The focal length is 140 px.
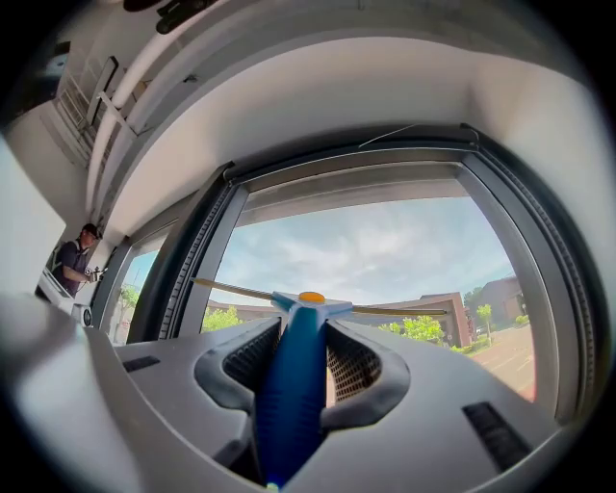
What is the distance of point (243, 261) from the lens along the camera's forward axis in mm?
480

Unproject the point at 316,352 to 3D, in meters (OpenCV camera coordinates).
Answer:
(0.007, 0.063, 0.077)

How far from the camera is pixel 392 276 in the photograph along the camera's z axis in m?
0.319

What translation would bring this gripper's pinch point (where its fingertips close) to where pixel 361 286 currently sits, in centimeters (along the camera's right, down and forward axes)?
(14.8, 3.8, 23.1)

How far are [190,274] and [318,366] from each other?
31.2 centimetres

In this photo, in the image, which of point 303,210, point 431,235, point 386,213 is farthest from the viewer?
point 303,210

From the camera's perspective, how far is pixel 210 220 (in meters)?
0.329

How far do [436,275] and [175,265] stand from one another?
1.964 ft

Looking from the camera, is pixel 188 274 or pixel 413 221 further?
pixel 413 221

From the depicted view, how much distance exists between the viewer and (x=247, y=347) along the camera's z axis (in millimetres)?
63

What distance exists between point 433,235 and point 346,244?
250mm

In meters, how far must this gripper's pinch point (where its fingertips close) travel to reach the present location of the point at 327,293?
0.268

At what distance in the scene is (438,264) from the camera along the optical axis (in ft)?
0.935

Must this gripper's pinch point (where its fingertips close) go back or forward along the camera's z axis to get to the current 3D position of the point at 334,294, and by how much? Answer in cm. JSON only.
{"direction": "forward", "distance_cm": 24.5}

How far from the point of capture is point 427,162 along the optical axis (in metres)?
0.334

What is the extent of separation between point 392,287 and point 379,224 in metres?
0.180

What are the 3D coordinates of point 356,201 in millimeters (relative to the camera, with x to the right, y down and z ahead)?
(167, -152, 433)

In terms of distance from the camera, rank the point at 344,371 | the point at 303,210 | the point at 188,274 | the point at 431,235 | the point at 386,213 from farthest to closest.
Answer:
the point at 303,210
the point at 386,213
the point at 431,235
the point at 188,274
the point at 344,371

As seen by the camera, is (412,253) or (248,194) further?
(248,194)

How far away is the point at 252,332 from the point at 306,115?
1.727 ft

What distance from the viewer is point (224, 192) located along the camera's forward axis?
386 mm

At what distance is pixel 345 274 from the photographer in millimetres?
365

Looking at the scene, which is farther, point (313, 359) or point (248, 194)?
point (248, 194)

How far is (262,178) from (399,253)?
1.532 feet

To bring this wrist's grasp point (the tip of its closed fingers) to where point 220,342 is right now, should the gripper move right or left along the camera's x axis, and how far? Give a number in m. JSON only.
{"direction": "left", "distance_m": 0.034}

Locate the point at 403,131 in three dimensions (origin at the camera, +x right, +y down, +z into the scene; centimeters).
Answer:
(25.7, -30.5, 26.8)

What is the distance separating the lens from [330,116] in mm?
343
